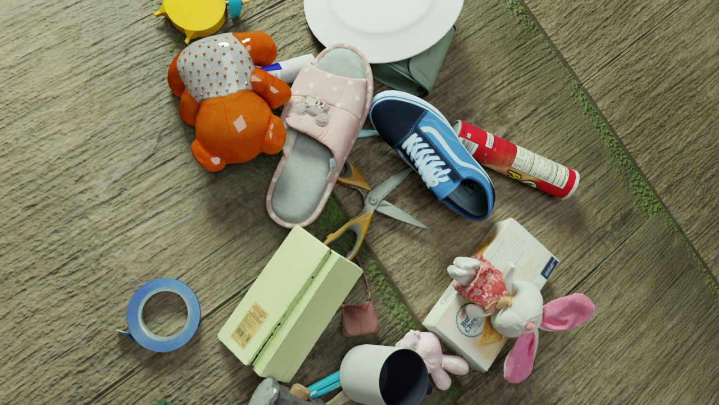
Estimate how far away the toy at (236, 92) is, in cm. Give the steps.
Edges: (208, 36), (251, 160)
Actual span parallel to the image plane ≈ 17.7 cm
Span in pixels = √((251 − 208)² + (160 − 36)²) = 131 px
Focal length ≈ 520 px
Depth = focal length × actual span ÷ span in pixels = 520 × 17.7 ÷ 131 = 70.3 cm
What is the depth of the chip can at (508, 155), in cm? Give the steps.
Edges: (453, 128), (578, 183)
Actual span parallel to the image plane ≈ 21.7 cm
Span in pixels = √((578 − 453)² + (183 − 128)²) = 137 px
Depth = focal length × actual span ÷ span in pixels = 520 × 21.7 ÷ 137 = 82.4 cm
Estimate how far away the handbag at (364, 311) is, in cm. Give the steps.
Edges: (362, 272), (378, 332)
Actual span parallel to the image plane ≈ 8.8 cm
Span in pixels = √((378 − 362)² + (332 − 272)²) = 62 px
Depth = focal length × actual span ÷ span in pixels = 520 × 8.8 ÷ 62 = 73.8 cm
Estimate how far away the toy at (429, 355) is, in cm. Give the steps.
Edges: (404, 335), (451, 383)
Actual span parallel to the image plane ≈ 9.6 cm
Span in pixels = √((451 − 404)² + (383 − 335)²) = 67 px
Depth = focal length × actual span ÷ span in pixels = 520 × 9.6 ÷ 67 = 74.5 cm
